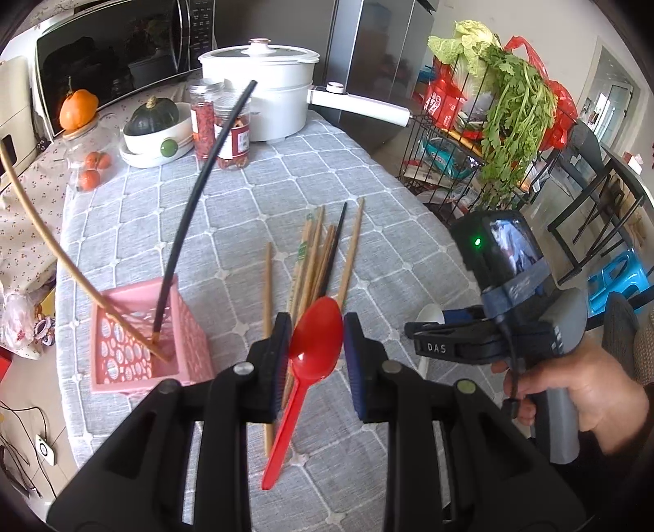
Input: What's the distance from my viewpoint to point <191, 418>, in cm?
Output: 6.3
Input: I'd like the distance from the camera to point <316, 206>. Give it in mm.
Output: 360
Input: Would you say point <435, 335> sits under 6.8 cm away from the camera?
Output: No.
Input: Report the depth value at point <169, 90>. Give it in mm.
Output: 456
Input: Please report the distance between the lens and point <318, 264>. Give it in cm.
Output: 29.3
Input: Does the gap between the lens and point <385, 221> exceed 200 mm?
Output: Yes.
